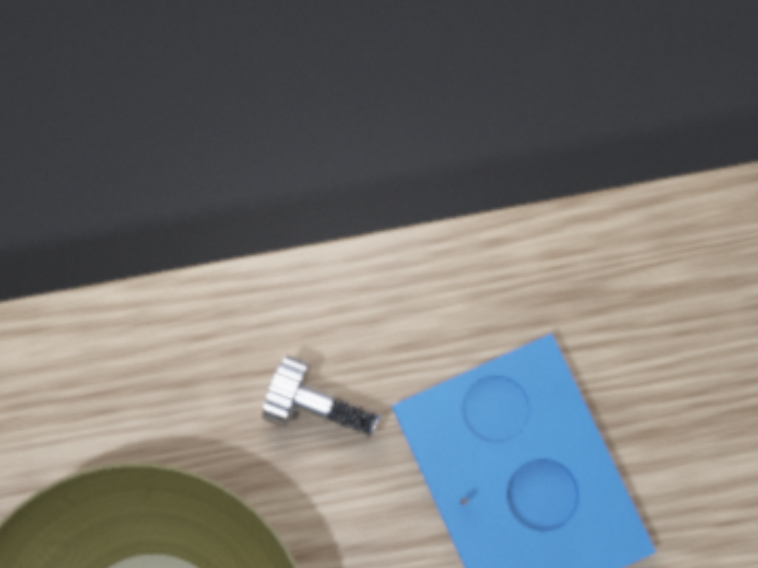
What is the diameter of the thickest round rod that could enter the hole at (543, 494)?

4.9 centimetres

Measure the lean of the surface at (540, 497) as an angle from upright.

90 degrees

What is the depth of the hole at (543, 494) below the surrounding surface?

1.2 centimetres

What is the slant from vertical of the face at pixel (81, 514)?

45 degrees

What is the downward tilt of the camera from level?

79 degrees

